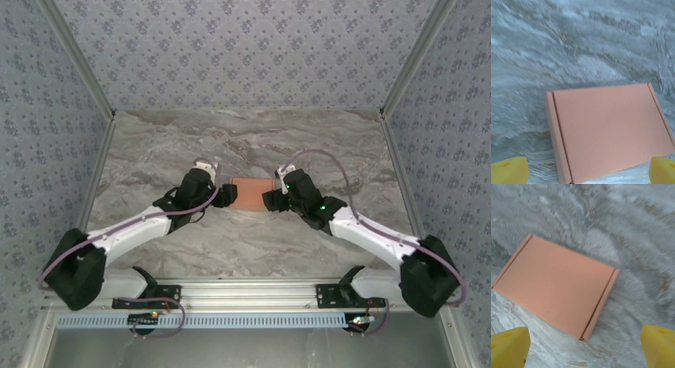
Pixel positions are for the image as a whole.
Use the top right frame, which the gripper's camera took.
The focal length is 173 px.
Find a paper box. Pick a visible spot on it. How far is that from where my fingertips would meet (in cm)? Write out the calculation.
Where the fingertips would meet: at (588, 166), depth ~ 9.3 cm
Paper box: at (610, 130), depth ~ 20.1 cm
Ahead = object depth - fingertip depth = 20.1 - 9.3 = 10.8 cm
Right of the fingertips ~ 2.7 cm
Down from the fingertips ~ -0.2 cm
Total distance = sqrt(ahead**2 + right**2 + down**2) = sqrt(10.8**2 + 2.7**2 + (-0.2)**2) = 11.1 cm
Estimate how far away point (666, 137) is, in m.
0.224
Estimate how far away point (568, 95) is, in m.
0.201
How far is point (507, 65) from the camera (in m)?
0.236
